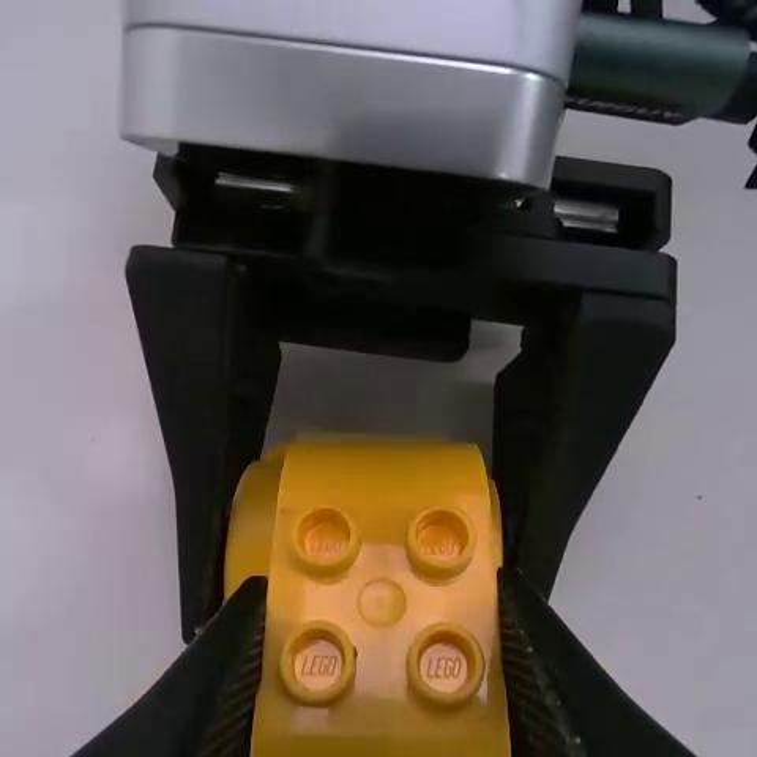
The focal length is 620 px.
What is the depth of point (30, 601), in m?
0.144
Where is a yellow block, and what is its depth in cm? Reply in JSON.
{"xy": [374, 535], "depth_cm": 8.9}
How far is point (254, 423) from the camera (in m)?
0.140
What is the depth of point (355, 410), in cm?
17.7
